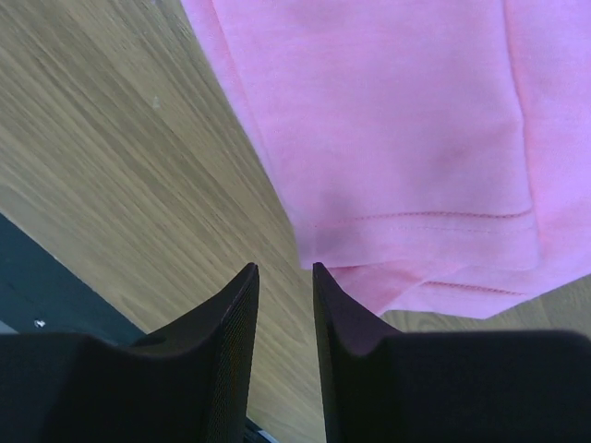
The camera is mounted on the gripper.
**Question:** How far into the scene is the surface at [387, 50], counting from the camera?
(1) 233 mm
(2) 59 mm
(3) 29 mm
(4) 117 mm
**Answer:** 4

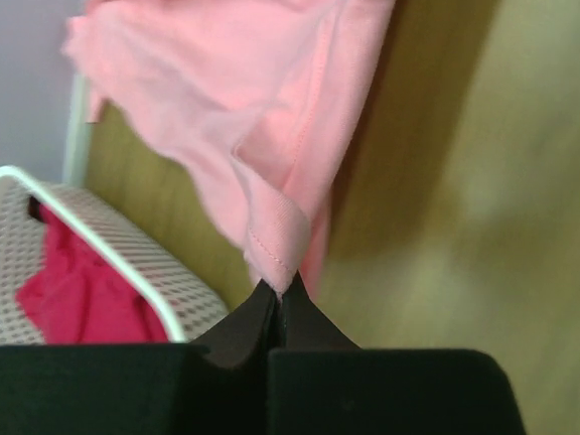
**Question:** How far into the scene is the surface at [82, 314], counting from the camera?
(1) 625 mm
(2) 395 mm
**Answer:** 2

